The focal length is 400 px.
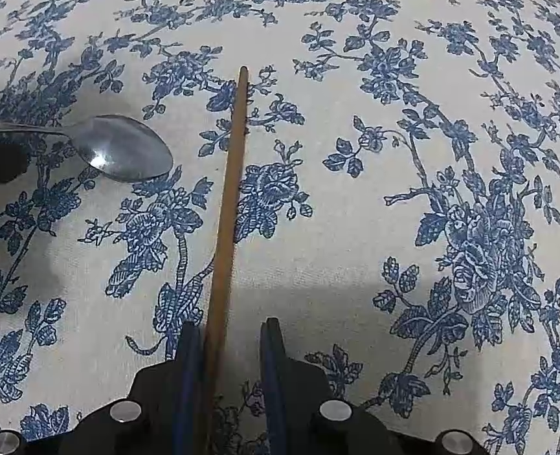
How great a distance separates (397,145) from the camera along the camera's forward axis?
17.4 centimetres

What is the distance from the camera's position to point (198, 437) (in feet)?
0.368

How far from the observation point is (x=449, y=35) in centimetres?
22.6

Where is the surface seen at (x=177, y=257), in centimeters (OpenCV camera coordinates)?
(-3.7, 1.1, 14.1)

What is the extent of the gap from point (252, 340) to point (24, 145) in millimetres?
143

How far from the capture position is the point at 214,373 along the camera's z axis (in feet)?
0.403

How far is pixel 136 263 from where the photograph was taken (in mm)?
139

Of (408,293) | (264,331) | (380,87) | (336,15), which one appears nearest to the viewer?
(264,331)

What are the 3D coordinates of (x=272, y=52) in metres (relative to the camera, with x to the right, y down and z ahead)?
(-0.002, -0.094, 0.200)

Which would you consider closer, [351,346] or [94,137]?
[351,346]

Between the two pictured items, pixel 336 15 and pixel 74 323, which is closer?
pixel 74 323

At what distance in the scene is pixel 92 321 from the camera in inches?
5.01

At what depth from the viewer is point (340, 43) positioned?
0.208m

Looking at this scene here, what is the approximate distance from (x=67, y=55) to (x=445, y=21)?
249 millimetres

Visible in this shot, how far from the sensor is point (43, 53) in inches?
7.82

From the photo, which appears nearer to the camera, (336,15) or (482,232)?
(482,232)

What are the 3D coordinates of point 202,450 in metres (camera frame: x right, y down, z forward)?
(-0.023, 0.070, 0.110)

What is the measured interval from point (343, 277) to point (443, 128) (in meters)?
0.097

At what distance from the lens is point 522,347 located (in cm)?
13.2

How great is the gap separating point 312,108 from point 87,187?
0.352ft

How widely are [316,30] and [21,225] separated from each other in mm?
189

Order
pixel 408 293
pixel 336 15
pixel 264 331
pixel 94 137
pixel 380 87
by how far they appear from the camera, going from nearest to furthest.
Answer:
pixel 264 331
pixel 408 293
pixel 94 137
pixel 380 87
pixel 336 15

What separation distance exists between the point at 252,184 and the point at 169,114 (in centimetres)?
5.6
